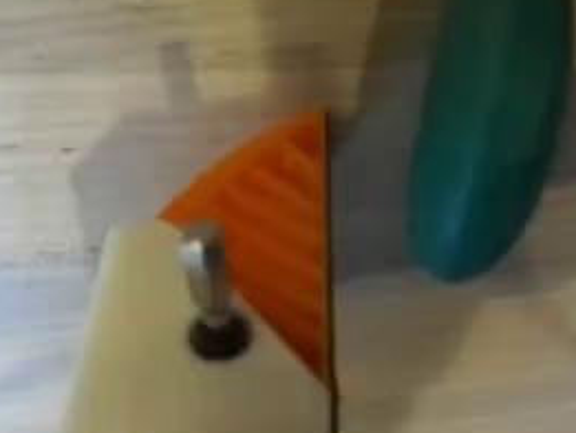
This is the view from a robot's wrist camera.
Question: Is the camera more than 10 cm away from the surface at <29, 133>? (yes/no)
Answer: yes

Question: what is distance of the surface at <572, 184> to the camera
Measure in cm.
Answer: 21 cm

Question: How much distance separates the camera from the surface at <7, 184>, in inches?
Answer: 7 in

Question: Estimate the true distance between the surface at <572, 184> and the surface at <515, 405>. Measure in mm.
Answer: 72 mm

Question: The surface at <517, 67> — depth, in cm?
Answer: 17 cm

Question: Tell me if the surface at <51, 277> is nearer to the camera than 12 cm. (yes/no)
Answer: no

